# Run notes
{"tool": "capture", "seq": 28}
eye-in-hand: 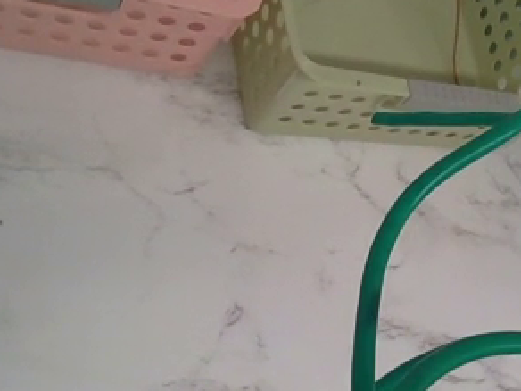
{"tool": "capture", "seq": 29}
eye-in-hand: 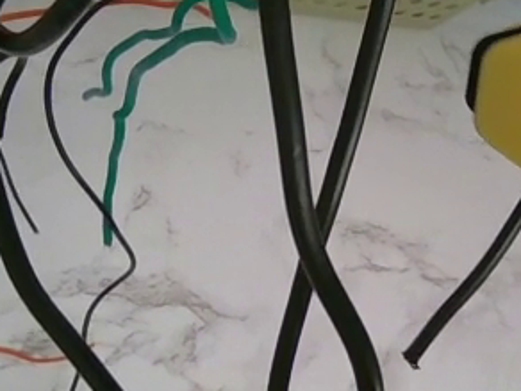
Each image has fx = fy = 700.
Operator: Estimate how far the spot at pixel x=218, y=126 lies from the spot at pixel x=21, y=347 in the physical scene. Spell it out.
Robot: fifteen centimetres
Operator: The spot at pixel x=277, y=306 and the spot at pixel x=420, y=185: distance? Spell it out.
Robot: thirteen centimetres
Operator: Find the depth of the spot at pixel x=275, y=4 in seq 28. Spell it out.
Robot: thirty-six centimetres
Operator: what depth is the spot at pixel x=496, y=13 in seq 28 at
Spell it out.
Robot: forty-nine centimetres
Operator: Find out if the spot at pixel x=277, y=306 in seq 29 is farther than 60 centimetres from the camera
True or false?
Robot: false
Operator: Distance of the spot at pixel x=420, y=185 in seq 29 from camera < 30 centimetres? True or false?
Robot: false
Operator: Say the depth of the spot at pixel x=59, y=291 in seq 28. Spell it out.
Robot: thirty-three centimetres
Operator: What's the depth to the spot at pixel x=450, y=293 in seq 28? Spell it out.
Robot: forty-two centimetres
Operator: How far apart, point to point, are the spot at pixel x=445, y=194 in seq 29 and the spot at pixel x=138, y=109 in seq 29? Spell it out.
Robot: twenty centimetres
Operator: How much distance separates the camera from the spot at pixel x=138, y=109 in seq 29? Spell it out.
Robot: thirty-six centimetres
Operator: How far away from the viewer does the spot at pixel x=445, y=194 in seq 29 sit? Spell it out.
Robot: forty-four centimetres
